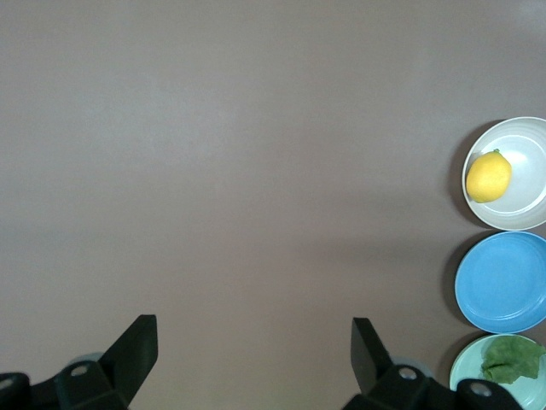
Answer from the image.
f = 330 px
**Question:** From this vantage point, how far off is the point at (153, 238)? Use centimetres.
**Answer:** 61.3 cm

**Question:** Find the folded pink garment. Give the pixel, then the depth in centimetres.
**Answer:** There isn't a folded pink garment in this view.

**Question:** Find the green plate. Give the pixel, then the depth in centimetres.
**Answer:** (465, 368), 61.8 cm

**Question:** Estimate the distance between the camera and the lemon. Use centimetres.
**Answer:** 53.5 cm

